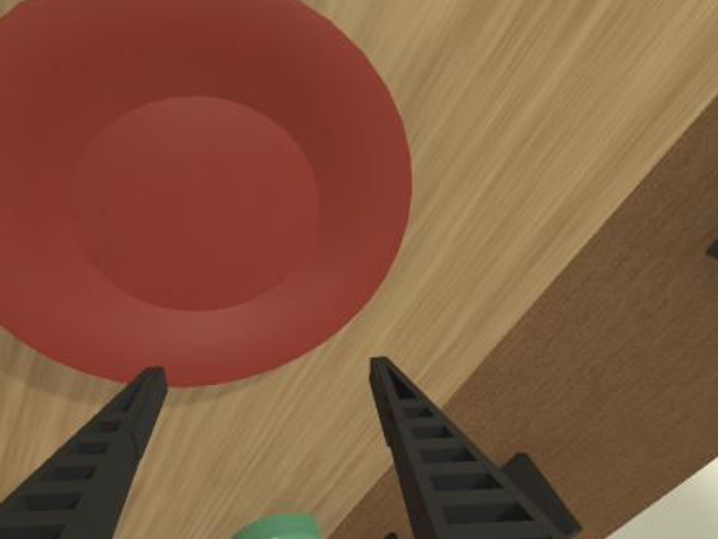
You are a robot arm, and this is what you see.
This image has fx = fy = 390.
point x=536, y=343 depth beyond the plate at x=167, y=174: 1.660m
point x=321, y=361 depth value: 0.264m
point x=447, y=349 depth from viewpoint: 0.304m
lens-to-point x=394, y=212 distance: 0.192m
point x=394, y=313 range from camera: 0.261m
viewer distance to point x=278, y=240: 0.192m
